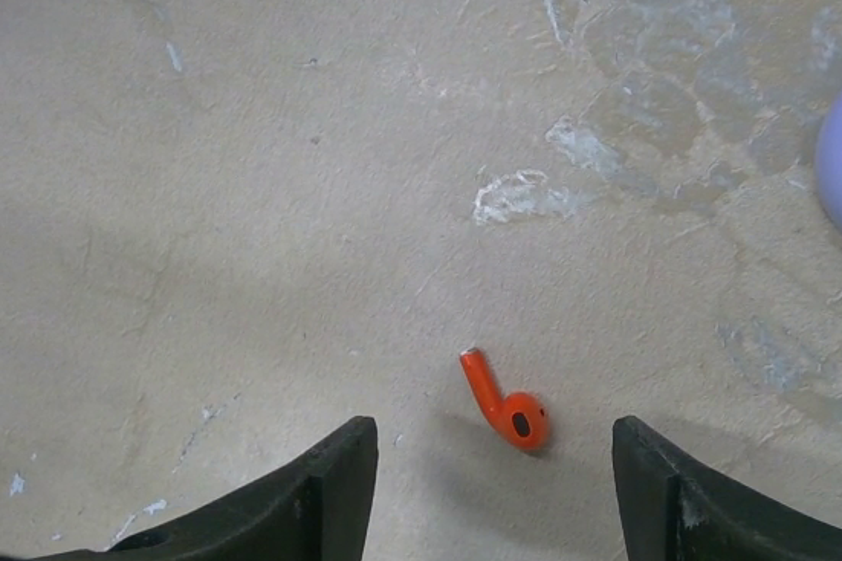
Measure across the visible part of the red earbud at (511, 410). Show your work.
True size: about 3.1 cm
Edge pixels: (461, 368), (546, 440)
Size in pixels = sqrt((546 - 461)^2 + (440 - 368)^2) = 111 px
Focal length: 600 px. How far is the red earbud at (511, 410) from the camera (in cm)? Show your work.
Distance = focal length * true size / size in pixels = 600 * 3.1 / 111 = 16.8 cm
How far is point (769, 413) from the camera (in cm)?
15.7
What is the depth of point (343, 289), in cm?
17.6
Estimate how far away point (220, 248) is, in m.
0.182
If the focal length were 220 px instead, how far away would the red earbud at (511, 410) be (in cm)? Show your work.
Distance = focal length * true size / size in pixels = 220 * 3.1 / 111 = 6.1 cm
